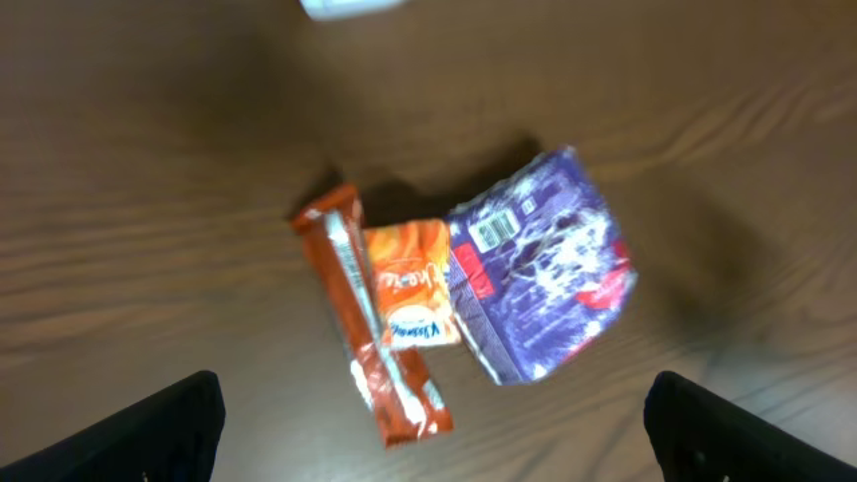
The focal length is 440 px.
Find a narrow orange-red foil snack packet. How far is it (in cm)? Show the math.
Position in the image: (397, 387)
Endpoints: (319, 199), (420, 440)
Apparent span = √((420 − 319)² + (440 − 199)²) = 261 px
True span ≈ 16.9 cm
Depth = focal length × true span ÷ apparent span = 440 × 16.9 ÷ 261 = 28.5 cm
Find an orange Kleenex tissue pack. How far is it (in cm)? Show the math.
Position in the image: (406, 247)
Endpoints: (405, 224), (421, 345)
Apparent span = √((421 − 405)² + (345 − 224)²) = 122 px
True span ≈ 7.2 cm
Depth = focal length × true span ÷ apparent span = 440 × 7.2 ÷ 122 = 26.0 cm
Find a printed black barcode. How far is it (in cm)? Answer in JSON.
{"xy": [492, 232], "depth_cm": 27.8}
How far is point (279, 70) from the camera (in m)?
0.305
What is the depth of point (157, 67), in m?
0.279
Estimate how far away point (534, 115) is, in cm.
36.9
